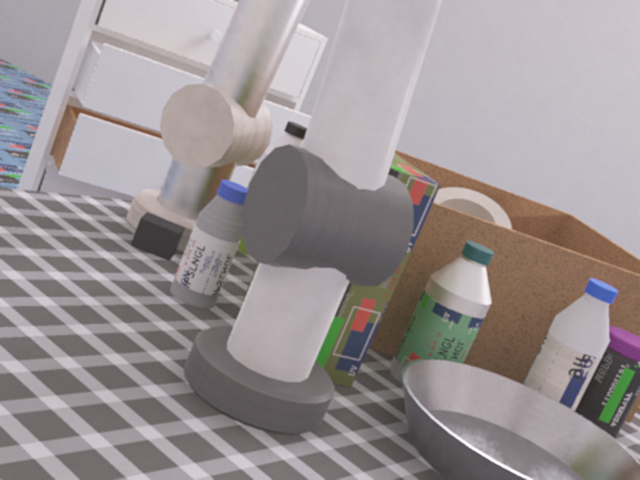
If you stretched a string from the jar seen at (613,383) straight to the bottle seen at (573,346), how long would it be? Answer in metres. Digits only.

0.09

Say the depth of the bottle seen at (573,346). Answer in metres. Digits only.

1.01

How do the jar seen at (613,383) and the point at (518,217) compare, which is closer to the camera?

jar seen at (613,383)

Estimate how far from the lens the point at (523,159) is. Answer in metres. Digits only.

4.29

Do you think the point at (520,182) or the point at (504,258) is closer to the camera?

point at (504,258)

For this photo, is the point at (46,237) or the point at (449,163) closer to the camera?

point at (46,237)

What distance is the point at (127,47) from the camera at? Answer in metres. Digits only.

2.64

